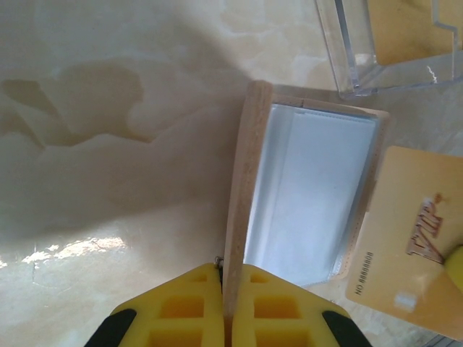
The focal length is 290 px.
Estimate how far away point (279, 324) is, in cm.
5.8
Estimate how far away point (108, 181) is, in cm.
10.4
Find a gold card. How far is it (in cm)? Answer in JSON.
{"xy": [412, 228], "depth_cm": 13.7}
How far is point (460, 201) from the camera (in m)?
0.127
